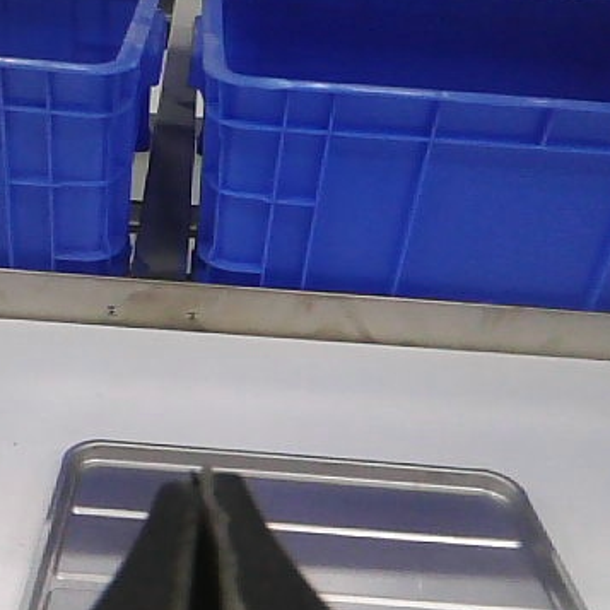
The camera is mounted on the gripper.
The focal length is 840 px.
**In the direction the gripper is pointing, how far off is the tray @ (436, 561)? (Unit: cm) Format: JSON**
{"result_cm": 22.9}

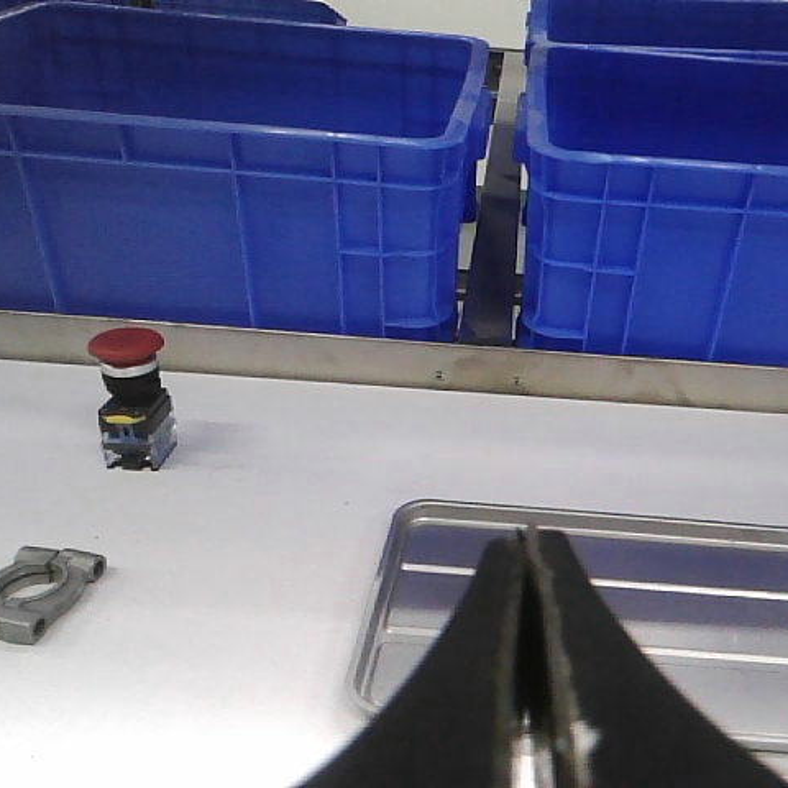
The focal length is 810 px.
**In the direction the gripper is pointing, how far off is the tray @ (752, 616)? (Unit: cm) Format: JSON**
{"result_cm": 22.9}

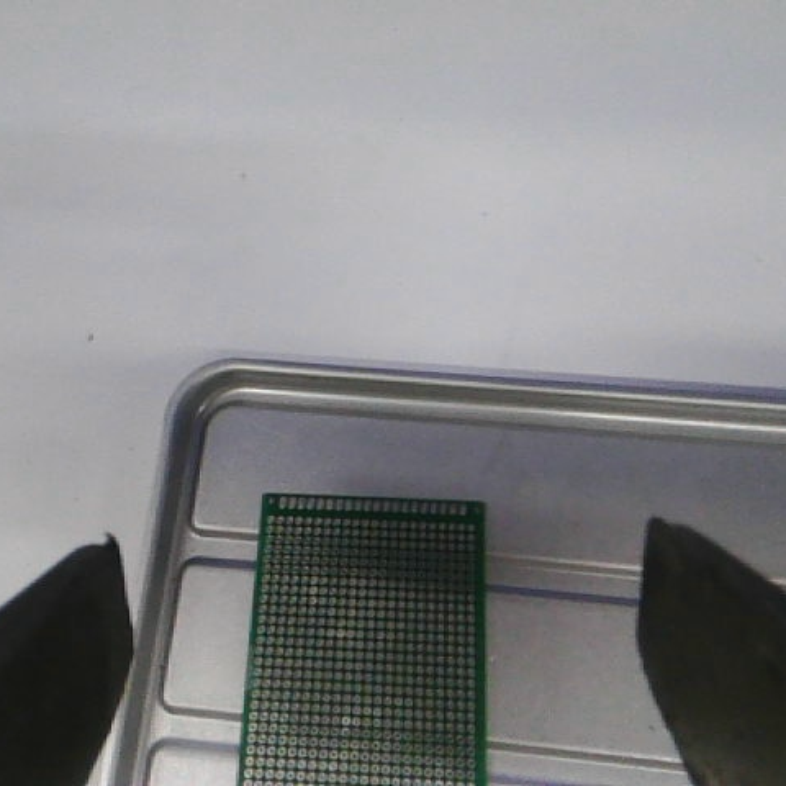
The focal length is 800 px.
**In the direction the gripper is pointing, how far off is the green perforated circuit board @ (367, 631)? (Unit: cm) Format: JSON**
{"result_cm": 7.3}

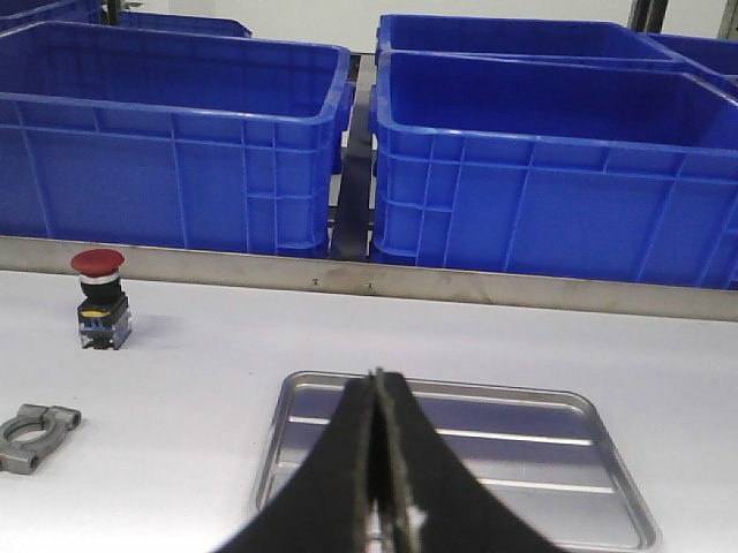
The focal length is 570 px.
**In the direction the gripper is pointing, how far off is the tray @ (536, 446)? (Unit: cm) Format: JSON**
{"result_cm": 23.0}

